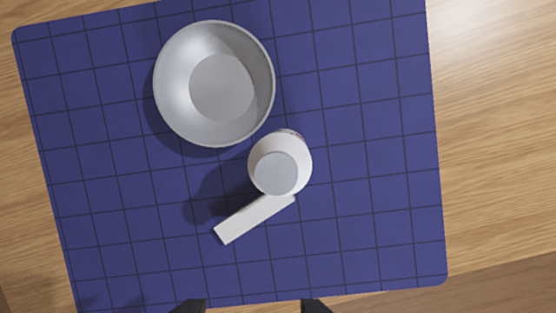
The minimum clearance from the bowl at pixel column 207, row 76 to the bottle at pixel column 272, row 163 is 1.0 cm.
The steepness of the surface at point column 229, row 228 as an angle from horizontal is 0 degrees.
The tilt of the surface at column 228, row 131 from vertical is 46 degrees.
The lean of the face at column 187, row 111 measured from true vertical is 51 degrees.
